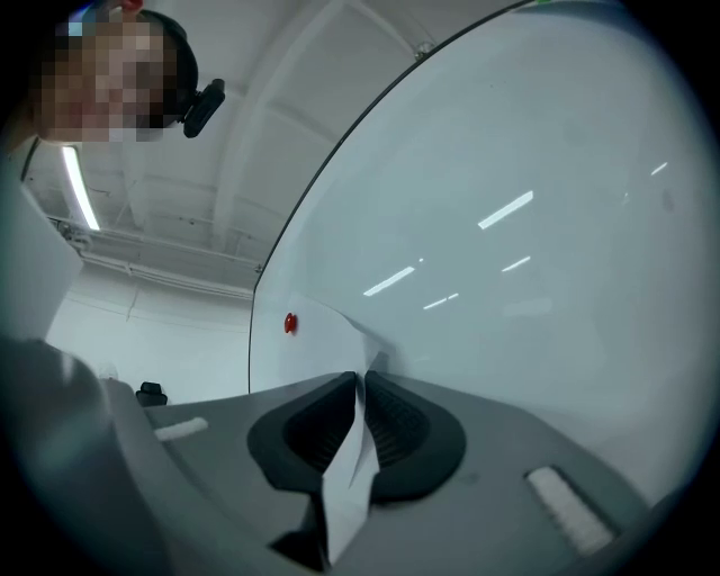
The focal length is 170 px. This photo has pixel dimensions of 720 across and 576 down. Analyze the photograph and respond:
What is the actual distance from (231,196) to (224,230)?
2.517 ft

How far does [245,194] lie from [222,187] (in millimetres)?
374

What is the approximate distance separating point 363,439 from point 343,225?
199 millimetres

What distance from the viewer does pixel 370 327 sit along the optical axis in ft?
0.393

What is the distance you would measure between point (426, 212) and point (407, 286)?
50mm

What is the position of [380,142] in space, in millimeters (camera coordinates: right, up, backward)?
(24, 163, -158)

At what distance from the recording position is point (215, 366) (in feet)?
6.951

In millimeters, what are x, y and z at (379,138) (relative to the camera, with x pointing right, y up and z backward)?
(23, 172, -161)

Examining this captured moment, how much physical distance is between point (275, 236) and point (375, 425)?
3.405 m

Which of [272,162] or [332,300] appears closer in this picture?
[332,300]

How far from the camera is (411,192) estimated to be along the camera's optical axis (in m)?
0.113

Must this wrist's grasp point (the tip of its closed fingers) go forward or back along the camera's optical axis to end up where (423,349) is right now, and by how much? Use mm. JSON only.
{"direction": "back", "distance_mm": 20}

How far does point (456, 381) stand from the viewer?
0.069 meters

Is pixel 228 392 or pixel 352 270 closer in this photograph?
pixel 352 270

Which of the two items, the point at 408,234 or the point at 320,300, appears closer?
the point at 408,234

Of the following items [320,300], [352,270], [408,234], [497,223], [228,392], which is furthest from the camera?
[228,392]

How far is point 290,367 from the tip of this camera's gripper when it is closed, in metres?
0.145

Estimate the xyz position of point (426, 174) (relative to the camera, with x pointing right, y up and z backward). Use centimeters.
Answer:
(4.8, 8.0, -10.5)

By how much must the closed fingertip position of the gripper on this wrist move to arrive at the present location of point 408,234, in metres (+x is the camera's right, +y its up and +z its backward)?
(0.040, 0.088, -0.002)

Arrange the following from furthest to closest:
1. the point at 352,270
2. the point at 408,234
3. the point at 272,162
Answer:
the point at 272,162 > the point at 352,270 > the point at 408,234

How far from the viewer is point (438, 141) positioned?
10.0 centimetres

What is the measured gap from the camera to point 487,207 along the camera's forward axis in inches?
2.82

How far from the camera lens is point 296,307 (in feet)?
0.772

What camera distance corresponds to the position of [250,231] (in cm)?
268.2

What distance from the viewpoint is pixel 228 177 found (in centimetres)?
177.1

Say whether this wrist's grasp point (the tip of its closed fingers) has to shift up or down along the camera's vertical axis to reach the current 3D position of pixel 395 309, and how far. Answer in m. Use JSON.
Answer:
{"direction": "up", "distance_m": 0.038}

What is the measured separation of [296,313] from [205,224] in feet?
11.490
